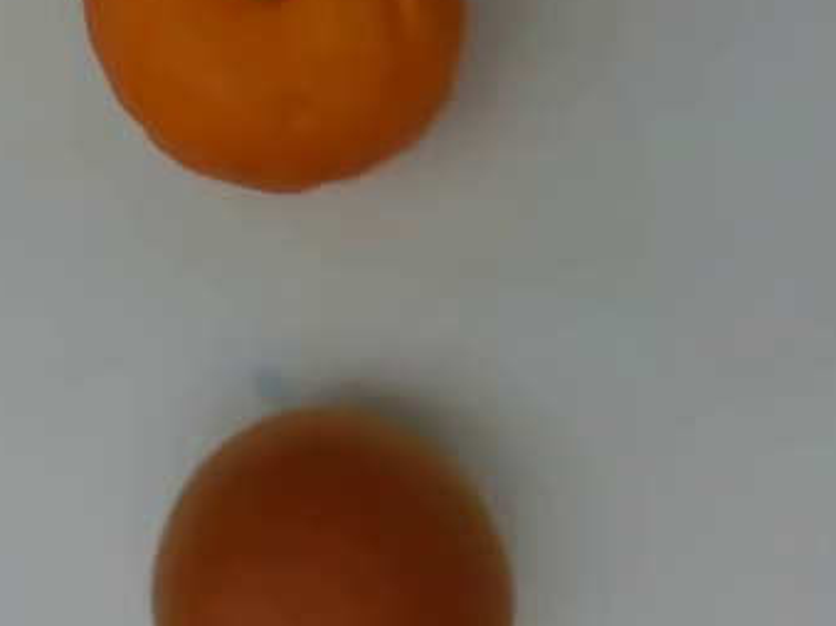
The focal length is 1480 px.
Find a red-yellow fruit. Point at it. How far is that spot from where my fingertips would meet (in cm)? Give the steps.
Where the fingertips would meet: pixel (394, 512), depth ≈ 12.0 cm
Red-yellow fruit: pixel (331, 565), depth ≈ 25.8 cm
Forward = object depth - fingertip depth = 25.8 - 12.0 = 13.8 cm
Right of the fingertips ≈ -0.6 cm
Down from the fingertips ≈ 4.5 cm
Total distance = √(forward² + right² + down²) = √(13.8² + (-0.6)² + 4.5²) = 14.5 cm
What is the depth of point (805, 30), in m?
0.31
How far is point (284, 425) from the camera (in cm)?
29.4
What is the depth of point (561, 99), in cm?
31.3
